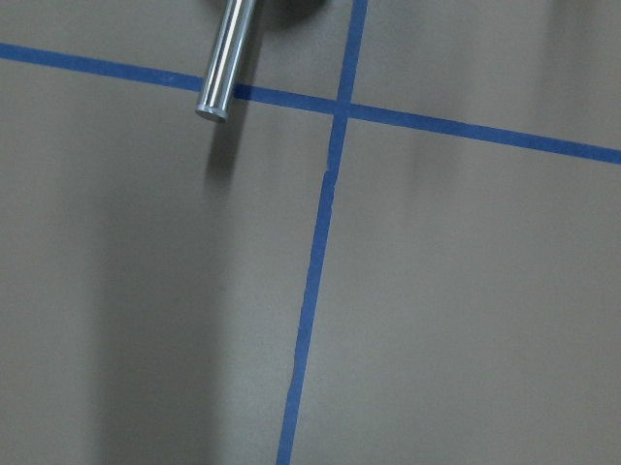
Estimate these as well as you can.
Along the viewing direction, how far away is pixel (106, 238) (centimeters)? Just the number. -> 31.0
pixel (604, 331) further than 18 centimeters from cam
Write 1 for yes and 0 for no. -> 1
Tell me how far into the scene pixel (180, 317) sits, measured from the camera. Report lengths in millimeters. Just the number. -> 317
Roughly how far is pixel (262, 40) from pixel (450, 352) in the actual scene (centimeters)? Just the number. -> 25.8
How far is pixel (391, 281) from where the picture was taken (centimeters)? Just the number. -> 32.2
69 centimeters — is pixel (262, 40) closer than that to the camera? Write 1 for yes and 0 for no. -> 1
